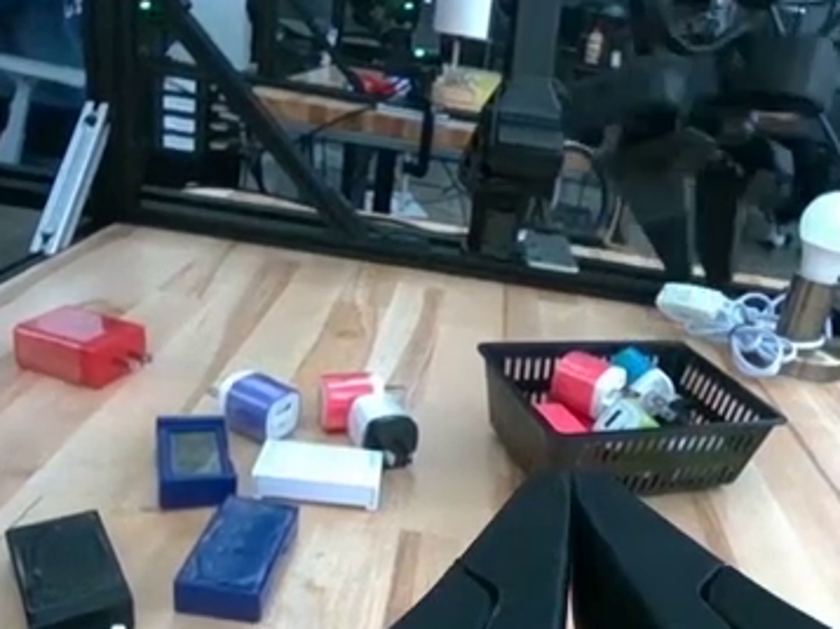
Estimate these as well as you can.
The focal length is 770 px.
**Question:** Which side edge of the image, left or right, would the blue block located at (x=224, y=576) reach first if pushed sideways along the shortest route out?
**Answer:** left

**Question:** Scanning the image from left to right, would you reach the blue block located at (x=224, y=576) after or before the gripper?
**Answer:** before

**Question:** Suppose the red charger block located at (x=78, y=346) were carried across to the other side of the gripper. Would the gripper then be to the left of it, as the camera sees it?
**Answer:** yes

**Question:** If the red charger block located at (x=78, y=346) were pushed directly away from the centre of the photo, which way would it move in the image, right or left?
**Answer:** left

